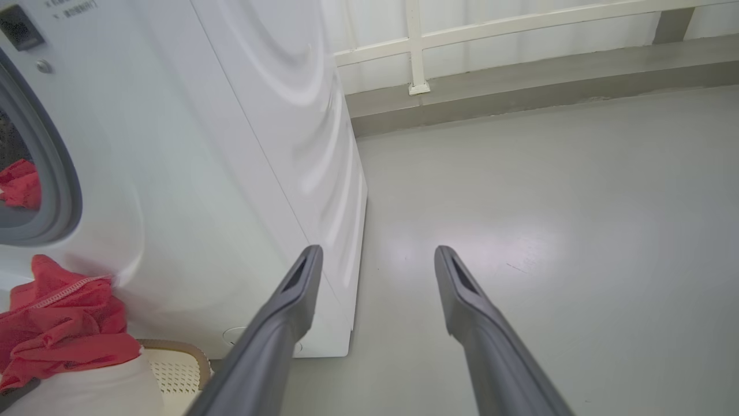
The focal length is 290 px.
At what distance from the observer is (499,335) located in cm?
7.1

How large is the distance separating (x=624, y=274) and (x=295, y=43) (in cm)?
62.6

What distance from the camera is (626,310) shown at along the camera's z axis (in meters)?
0.425

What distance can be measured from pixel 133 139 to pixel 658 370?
2.071 ft

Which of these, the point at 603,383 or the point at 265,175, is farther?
the point at 603,383

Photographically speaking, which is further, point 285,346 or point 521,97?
point 521,97

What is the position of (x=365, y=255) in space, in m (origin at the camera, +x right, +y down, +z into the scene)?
(-0.006, 0.053, 0.625)

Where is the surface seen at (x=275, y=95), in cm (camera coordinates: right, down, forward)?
(-9.6, -14.1, 29.1)

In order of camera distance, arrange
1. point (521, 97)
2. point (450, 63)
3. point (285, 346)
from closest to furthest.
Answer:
point (285, 346) < point (521, 97) < point (450, 63)

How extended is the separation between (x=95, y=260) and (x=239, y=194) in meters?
0.254

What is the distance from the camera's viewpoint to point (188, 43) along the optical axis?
0.176 meters

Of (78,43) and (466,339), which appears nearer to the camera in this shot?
(466,339)

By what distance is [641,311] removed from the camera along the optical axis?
0.417 meters

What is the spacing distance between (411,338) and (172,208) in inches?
15.21

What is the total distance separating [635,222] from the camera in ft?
1.753

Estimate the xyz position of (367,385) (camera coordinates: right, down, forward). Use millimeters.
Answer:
(-1, 235, 430)

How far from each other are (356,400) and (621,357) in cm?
38.2

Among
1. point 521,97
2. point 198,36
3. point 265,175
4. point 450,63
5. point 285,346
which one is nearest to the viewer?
point 285,346

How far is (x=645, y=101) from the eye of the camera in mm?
834

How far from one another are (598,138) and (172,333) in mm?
1057

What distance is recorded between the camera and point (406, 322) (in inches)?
19.38

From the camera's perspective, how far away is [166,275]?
30.6 cm

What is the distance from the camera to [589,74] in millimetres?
889
